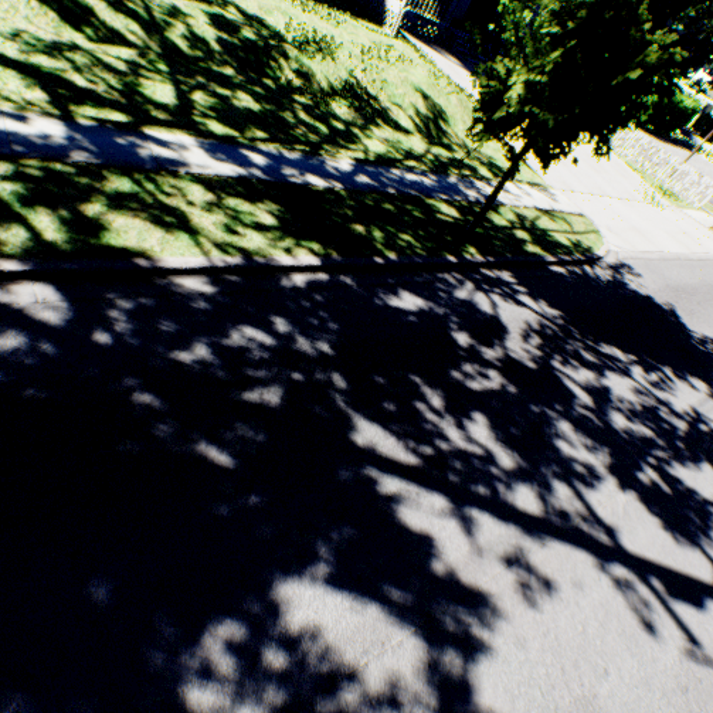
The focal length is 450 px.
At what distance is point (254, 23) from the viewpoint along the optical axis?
38.1ft

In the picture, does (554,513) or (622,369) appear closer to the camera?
(554,513)

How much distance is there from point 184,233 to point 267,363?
2190 millimetres

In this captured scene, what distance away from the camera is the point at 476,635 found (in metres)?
3.97

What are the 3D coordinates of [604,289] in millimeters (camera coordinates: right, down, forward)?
(5679, -1550, 10562)

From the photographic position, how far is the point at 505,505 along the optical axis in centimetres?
506

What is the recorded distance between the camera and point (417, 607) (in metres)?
3.92

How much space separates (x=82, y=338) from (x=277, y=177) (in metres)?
4.65

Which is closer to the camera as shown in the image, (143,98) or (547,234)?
(143,98)

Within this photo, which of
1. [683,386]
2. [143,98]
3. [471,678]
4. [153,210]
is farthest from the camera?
[683,386]

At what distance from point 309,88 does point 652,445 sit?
10823 mm

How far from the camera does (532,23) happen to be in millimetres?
5759

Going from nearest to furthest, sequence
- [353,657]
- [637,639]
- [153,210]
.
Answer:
1. [353,657]
2. [637,639]
3. [153,210]

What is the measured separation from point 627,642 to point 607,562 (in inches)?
30.8

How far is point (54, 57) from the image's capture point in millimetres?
7416

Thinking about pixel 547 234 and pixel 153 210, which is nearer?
pixel 153 210

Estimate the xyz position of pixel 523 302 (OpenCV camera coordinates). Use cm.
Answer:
(309, -102, 850)

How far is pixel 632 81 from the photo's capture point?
6.41m

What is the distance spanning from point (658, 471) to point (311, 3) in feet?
57.7

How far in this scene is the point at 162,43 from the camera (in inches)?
363

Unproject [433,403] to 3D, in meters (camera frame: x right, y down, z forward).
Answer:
(0.94, 0.57, 5.67)

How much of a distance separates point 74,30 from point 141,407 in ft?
27.9

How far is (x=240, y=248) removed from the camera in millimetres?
5982
